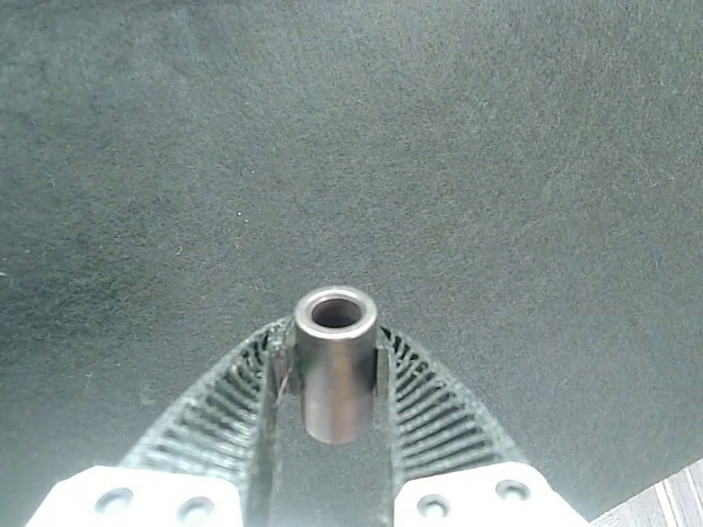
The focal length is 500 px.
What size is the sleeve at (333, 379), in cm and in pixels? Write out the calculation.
Physical span ~ 4.1 cm
Edges: (331, 442), (336, 287)
Span in the image = sqrt((336 - 331)**2 + (442 - 287)**2) = 155 px
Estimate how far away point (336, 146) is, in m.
0.244
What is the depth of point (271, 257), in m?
0.226
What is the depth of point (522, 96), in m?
0.283
